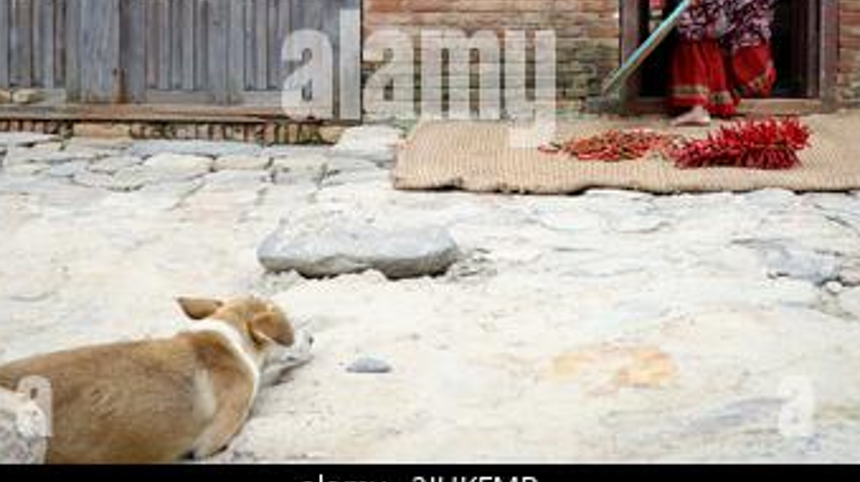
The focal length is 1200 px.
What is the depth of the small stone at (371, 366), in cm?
297.5
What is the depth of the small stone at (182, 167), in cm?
636.3
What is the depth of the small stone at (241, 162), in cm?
646.5
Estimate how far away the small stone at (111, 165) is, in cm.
640.4
